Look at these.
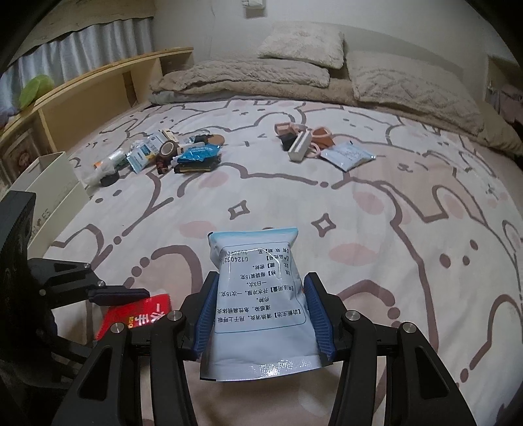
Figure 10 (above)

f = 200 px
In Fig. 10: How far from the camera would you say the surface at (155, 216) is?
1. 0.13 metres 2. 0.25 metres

2

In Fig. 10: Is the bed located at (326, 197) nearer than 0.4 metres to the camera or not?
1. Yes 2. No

1

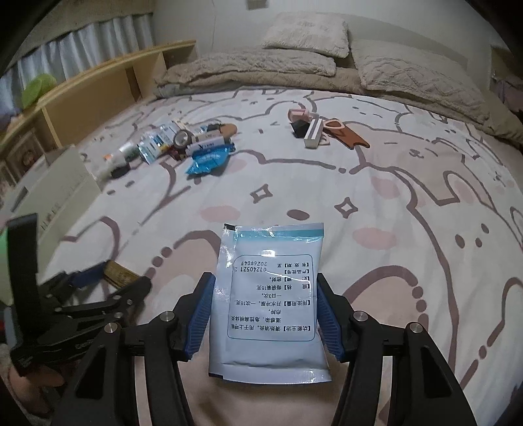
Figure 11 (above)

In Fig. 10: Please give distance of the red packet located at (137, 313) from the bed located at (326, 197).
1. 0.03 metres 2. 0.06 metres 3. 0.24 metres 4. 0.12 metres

3

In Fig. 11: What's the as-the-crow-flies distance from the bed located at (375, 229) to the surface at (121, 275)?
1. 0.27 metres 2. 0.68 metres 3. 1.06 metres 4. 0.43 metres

1

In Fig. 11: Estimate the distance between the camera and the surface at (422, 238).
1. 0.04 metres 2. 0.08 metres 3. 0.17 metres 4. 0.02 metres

3

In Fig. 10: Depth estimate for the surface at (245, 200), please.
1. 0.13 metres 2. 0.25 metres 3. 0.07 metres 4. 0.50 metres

2

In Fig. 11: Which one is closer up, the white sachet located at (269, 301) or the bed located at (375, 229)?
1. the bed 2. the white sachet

2

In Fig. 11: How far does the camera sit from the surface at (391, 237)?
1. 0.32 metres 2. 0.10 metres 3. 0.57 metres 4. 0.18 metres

4

